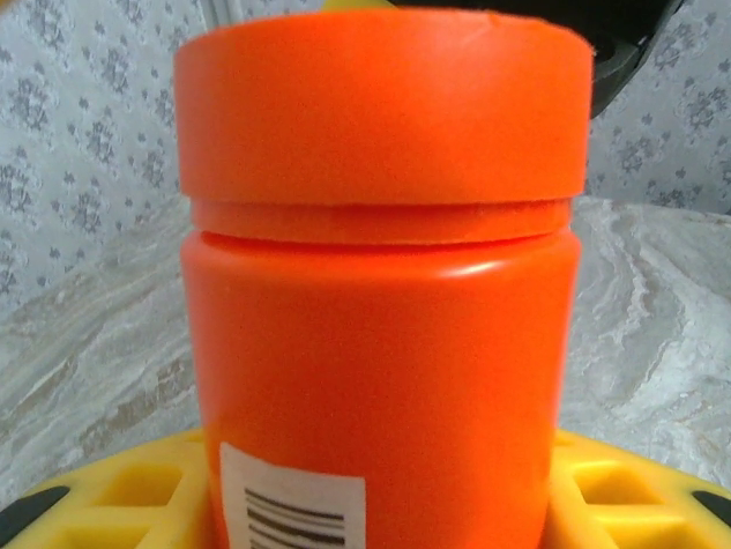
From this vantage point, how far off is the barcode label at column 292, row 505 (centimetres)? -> 5.3 cm
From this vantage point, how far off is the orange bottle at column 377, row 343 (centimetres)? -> 4.6 cm
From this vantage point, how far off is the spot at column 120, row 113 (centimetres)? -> 56.1 cm
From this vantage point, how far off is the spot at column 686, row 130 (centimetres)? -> 54.5 cm
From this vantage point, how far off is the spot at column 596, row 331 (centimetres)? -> 39.9 cm
